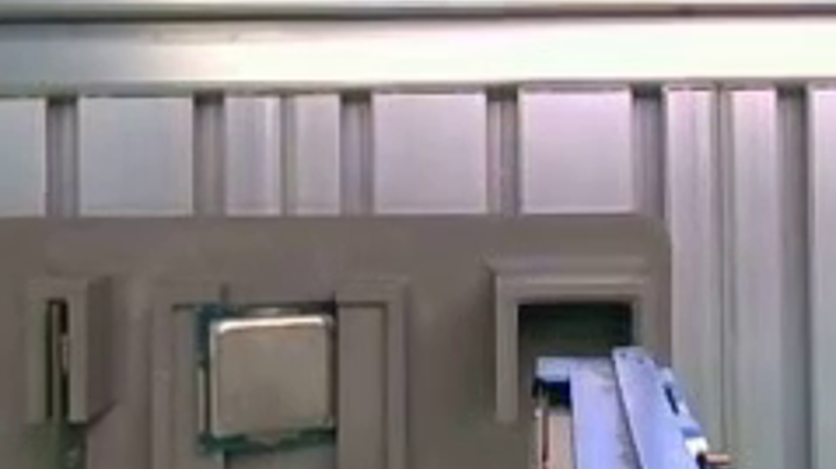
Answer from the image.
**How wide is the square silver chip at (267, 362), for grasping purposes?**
I'd estimate 33 mm.

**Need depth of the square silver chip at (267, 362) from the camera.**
355 mm, roughly.

